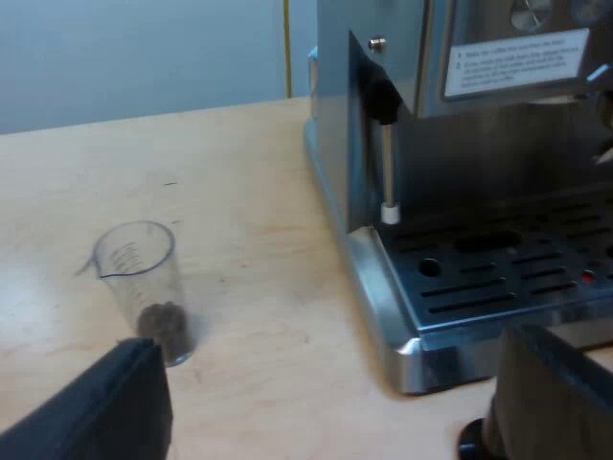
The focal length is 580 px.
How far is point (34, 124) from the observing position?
1.190m

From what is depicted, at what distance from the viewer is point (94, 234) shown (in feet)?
1.845

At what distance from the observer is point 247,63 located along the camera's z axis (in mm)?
1198

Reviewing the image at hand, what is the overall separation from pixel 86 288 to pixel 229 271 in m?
0.124

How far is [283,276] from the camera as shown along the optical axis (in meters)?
0.518

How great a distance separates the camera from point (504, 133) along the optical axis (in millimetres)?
446

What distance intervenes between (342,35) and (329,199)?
0.159 metres

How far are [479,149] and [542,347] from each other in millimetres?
371

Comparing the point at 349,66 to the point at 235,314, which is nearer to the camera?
the point at 349,66

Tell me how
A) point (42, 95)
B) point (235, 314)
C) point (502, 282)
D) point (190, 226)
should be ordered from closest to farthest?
point (502, 282) < point (235, 314) < point (190, 226) < point (42, 95)

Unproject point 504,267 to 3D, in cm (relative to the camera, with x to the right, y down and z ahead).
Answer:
(14.4, 1.8, 44.3)

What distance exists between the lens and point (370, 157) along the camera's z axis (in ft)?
1.421

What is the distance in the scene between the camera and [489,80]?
27.7cm

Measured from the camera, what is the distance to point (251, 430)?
0.414 m

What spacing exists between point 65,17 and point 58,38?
44 mm

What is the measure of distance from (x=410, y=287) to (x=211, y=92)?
0.913m

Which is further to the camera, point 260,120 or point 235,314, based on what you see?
point 260,120

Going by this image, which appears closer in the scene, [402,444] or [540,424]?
[540,424]

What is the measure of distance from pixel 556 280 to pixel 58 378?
382 millimetres

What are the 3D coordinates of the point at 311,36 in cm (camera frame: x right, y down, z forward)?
(-0.5, -42.3, 118.8)

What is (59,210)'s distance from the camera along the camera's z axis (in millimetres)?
588

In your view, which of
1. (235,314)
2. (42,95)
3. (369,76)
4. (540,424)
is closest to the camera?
(540,424)

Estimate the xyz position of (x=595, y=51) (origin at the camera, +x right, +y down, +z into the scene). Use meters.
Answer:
(0.134, -0.092, 0.279)
